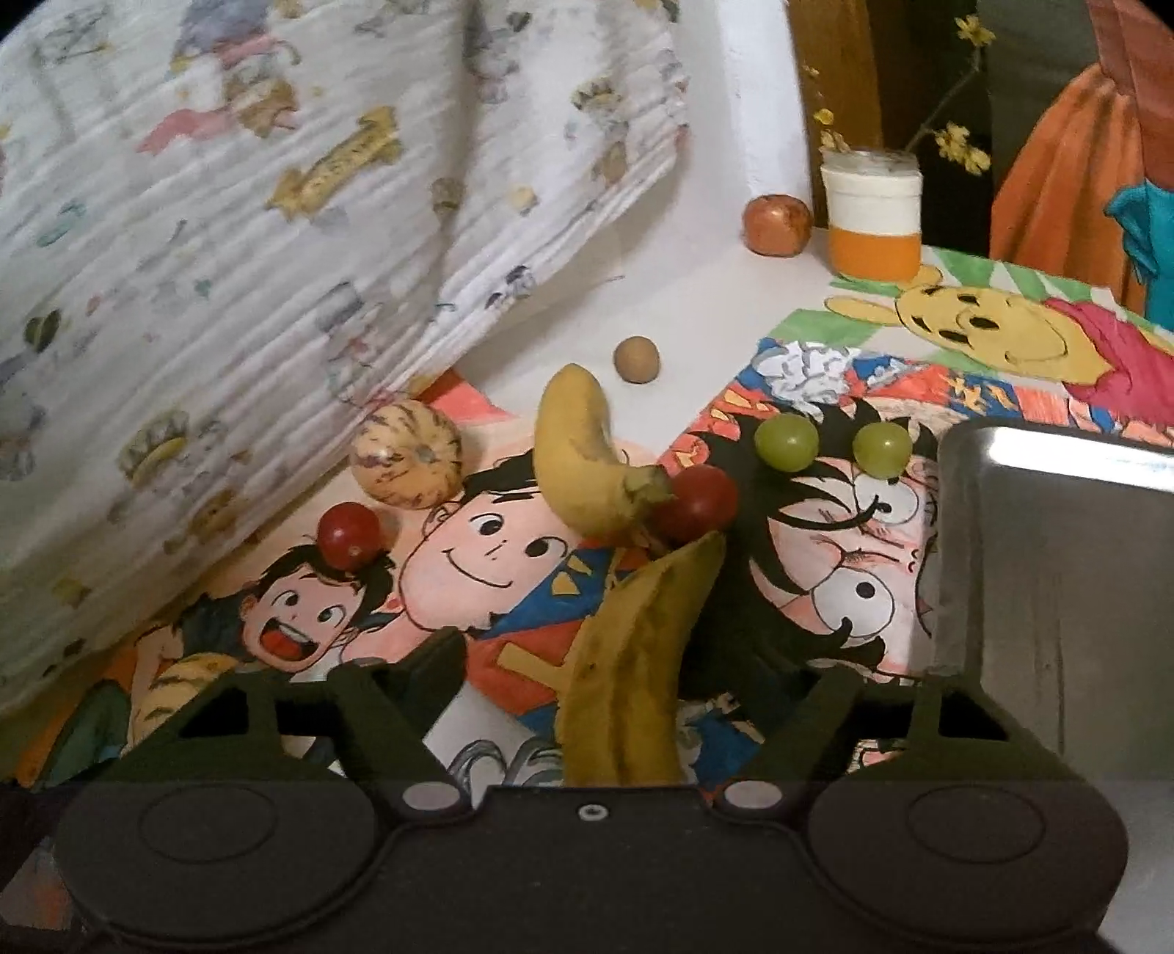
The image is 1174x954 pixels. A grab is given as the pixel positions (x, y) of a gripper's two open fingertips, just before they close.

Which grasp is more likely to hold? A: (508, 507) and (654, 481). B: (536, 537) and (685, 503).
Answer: A

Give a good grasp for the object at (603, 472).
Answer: [[515, 492], [635, 455]]

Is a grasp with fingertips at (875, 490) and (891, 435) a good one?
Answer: Yes

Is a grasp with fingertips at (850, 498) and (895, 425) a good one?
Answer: Yes

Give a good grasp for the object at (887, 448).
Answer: [[833, 451], [929, 467]]

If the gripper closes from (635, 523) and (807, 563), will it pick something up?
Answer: No

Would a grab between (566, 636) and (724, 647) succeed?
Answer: Yes

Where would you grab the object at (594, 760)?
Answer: [[553, 648], [725, 674]]

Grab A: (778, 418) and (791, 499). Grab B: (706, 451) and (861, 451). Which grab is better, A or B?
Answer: A

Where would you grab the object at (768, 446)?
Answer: [[723, 476], [845, 437]]

